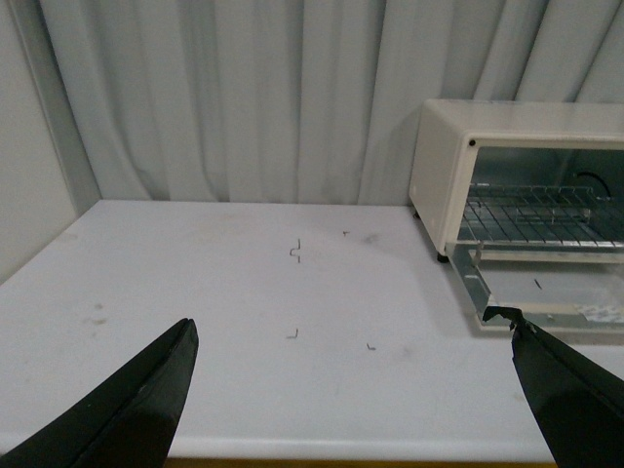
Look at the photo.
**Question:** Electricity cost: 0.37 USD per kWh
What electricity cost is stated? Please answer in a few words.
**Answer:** 0.37 USD per kWh

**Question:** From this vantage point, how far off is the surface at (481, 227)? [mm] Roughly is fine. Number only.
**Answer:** 607

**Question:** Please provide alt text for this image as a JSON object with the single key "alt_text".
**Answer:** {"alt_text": "A white toaster oven with a wire rack stands on a white table in front of pale curtains, viewed between two dark gripper fingers."}

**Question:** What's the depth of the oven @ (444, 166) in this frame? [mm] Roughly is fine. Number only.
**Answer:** 514

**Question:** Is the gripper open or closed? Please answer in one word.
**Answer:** Open

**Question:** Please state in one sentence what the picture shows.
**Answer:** The picture shows a white table with a few small dark marks, a white toaster oven with its door lowered on the right, pale curtains behind, and two dark gripper fingers in the foreground.

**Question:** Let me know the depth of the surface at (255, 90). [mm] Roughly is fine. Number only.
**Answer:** 609

